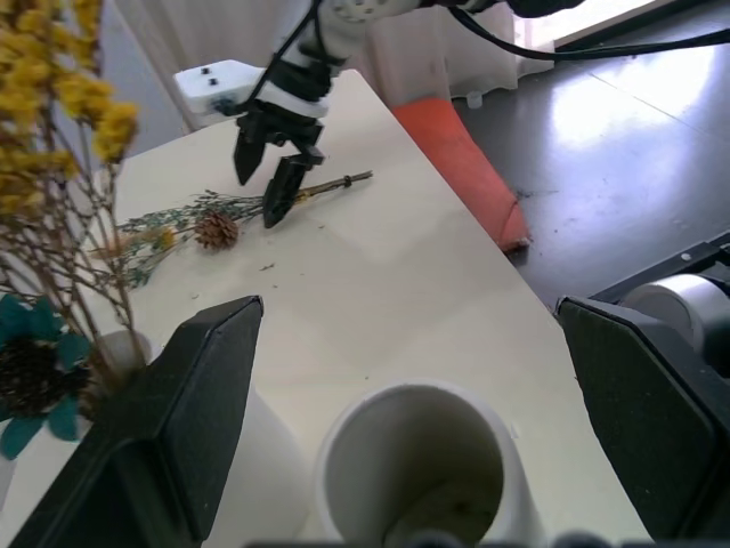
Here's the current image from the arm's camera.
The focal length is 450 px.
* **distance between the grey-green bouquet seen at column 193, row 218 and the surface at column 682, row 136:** 1504 millimetres
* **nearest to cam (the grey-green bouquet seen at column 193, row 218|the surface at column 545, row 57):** The surface at column 545, row 57
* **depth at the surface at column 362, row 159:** 455 millimetres
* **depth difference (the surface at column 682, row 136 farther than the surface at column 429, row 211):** 983 millimetres
